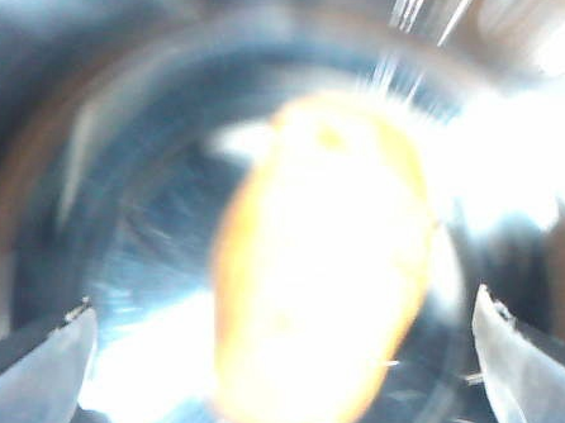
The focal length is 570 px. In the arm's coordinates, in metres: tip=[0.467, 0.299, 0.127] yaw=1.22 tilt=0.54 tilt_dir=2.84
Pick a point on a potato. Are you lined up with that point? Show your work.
Potato: at (317, 270)
Where the gripper would land: (294, 314)
Gap right in the picture ~ 0.005 m
Gap up in the picture ~ 0.010 m
Picture right, in the arm's axes = (cos(yaw), sin(yaw)) = (cos(1.22), sin(1.22)) = (0.344, 0.939)
Picture up, in the arm's axes = (-sin(yaw), cos(yaw)) = (-0.939, 0.344)
Move = gap right * picture right + gap up * picture up = 0.005 * (0.344, 0.939) + 0.010 * (-0.939, 0.344) = (-0.008, 0.008) m
New position = tip + move = (0.467, 0.299) + (-0.008, 0.008) = (0.459, 0.307) m
Distance to move = sqrt((-0.008)**2 + 0.008**2) = 0.011 m
Lined up (within 0.02 m)? 0.011 < 0.02, so yes
